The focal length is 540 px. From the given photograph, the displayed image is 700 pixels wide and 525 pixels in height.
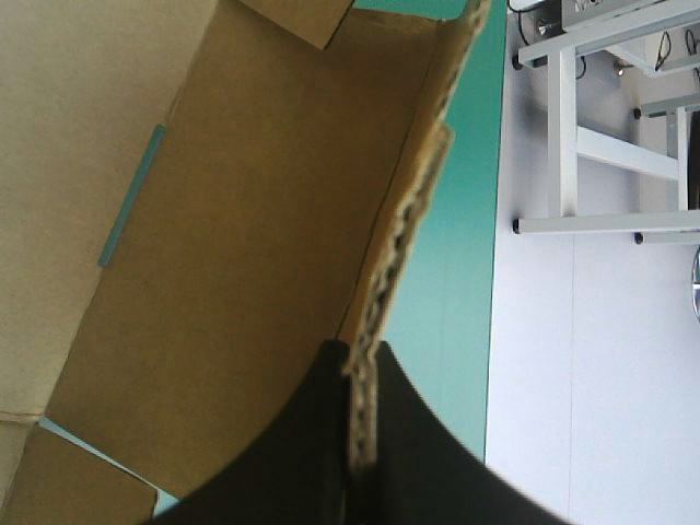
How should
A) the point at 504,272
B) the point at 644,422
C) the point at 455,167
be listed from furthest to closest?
the point at 644,422
the point at 504,272
the point at 455,167

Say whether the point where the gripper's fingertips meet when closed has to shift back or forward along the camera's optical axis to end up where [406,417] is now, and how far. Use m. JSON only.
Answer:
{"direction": "back", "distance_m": 0.036}

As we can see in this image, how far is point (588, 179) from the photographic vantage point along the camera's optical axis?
6.245ft

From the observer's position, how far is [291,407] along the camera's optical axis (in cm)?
8.9

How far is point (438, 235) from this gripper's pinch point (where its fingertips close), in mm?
253

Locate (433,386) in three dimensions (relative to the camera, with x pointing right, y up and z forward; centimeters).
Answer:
(5.6, -9.9, 35.9)

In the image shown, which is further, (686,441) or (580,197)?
(686,441)

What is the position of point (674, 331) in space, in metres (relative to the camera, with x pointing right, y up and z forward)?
(1.437, -0.419, 2.410)

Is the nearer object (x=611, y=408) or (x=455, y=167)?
(x=455, y=167)

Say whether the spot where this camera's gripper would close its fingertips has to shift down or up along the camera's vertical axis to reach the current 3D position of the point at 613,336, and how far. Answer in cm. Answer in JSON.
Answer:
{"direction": "down", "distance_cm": 34.1}

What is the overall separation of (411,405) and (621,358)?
229.4 cm

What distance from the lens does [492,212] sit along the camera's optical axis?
404 mm

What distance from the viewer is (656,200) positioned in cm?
227.0

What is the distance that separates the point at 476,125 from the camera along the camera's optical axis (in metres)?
0.40

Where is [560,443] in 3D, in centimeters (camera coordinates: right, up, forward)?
(69.7, -68.0, 179.5)

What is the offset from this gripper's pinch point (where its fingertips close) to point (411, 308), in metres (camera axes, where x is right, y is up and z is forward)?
(0.039, -0.014, 0.225)

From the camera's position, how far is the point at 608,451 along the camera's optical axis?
2000mm

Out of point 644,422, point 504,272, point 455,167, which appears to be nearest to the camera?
point 455,167

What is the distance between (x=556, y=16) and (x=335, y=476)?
81.77 inches

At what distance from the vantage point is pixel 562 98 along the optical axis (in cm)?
165.8

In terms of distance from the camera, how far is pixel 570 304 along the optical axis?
73.31 inches

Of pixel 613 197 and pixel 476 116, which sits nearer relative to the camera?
pixel 476 116

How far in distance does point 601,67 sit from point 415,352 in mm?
2115

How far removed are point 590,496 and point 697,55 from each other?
1709mm

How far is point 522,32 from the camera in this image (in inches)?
70.76

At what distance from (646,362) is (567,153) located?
1108mm

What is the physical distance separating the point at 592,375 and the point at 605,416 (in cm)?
18.1
